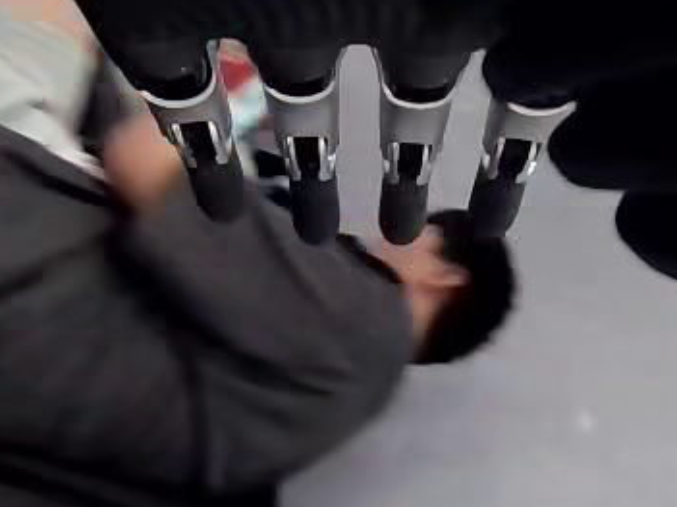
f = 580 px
further back: point <172, 442> or point <379, 12> = point <172, 442>
closest between point <230, 197> and point <604, 70> = point <604, 70>
point <523, 76> distance from viewpoint = 0.081 m
